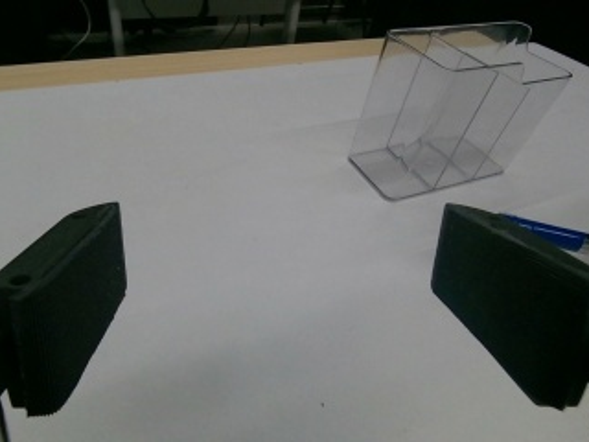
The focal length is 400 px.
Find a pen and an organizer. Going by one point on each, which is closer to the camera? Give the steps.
Pen: pixel (571, 240), depth ≈ 21.4 cm
Organizer: pixel (464, 91), depth ≈ 23.8 cm
Compare the depths: 21.4 < 23.8
Answer: pen
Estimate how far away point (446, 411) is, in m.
0.190
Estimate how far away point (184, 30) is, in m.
2.014
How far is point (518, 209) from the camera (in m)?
0.305
